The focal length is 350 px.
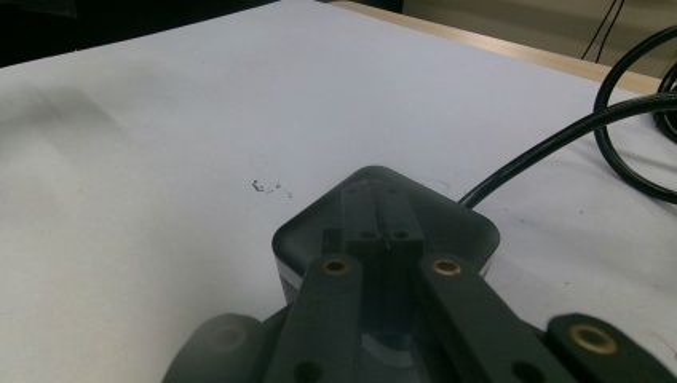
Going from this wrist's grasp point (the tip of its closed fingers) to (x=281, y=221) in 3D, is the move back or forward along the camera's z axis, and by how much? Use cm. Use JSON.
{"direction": "forward", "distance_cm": 8.6}

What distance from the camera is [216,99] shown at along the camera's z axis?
309 millimetres

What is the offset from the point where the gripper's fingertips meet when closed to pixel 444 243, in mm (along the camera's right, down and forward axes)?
(22, 7, -11)

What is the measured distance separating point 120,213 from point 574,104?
1.123 ft

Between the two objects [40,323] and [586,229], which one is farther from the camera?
[586,229]

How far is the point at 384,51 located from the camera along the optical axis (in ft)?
1.235

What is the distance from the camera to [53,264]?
7.13 inches

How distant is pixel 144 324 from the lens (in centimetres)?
15.5

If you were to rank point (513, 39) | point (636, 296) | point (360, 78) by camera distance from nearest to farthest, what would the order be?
point (636, 296), point (360, 78), point (513, 39)

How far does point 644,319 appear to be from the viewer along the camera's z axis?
0.485 feet

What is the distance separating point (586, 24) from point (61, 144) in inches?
57.26

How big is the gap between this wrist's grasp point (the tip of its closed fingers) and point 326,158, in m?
0.132

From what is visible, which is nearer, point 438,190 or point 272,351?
point 272,351

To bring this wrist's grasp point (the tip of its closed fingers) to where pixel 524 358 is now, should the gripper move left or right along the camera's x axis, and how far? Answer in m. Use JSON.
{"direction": "right", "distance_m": 0.017}

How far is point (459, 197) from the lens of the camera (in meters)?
0.208

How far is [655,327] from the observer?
14.6cm

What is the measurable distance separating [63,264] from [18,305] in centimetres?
2.5

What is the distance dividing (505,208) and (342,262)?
0.158 m

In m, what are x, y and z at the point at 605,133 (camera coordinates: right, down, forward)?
(0.170, -0.037, 0.217)

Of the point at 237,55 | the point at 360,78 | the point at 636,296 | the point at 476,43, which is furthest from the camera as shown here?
the point at 476,43

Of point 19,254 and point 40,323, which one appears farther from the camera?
point 19,254

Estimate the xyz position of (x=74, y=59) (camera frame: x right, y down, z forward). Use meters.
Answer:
(-0.298, -0.151, 0.390)

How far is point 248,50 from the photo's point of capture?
39.6cm

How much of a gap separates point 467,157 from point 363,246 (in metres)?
0.180

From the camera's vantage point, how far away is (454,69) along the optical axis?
338mm

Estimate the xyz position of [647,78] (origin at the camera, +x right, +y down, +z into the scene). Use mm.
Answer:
(303, -111, 336)

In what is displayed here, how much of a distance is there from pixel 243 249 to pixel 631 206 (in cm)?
22.0
